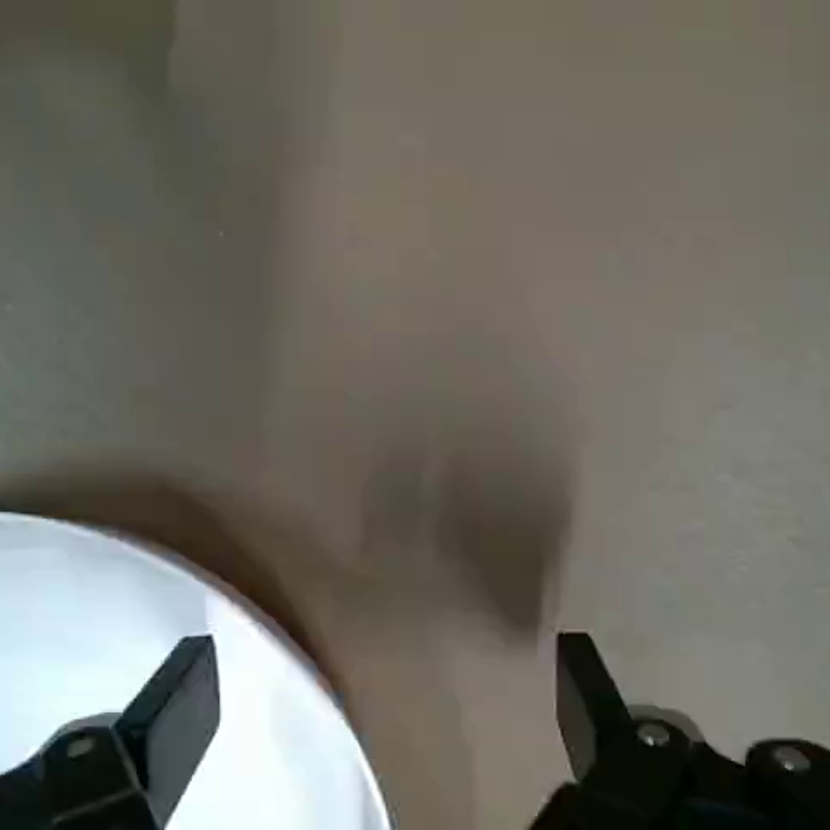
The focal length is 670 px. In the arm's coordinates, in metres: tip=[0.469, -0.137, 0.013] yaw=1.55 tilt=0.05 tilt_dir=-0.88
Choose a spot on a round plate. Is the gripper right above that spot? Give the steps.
Round plate: at (21, 626)
Going straight down, the gripper lands at: (397, 627)
Offset right in the picture ≈ -0.097 m
Offset up in the picture ≈ 0.000 m
Picture right, in the arm's axes = (cos(yaw), sin(yaw)) = (cos(1.55), sin(1.55)) = (0.021, 1.000)
Picture up, in the arm's axes = (-sin(yaw), cos(yaw)) = (-1.000, 0.021)
Move = offset right × picture right + offset up × picture up = -0.097 × (0.021, 1.000) + 0.000 × (-1.000, 0.021) = (-0.002, -0.097) m
New position = tip + move = (0.469, -0.137) + (-0.002, -0.097) = (0.467, -0.234) m
Distance to move = √((-0.002)² + (-0.097)²) = 0.097 m
Lined up (within 0.02 m)? 0.097 ≥ 0.02, so no
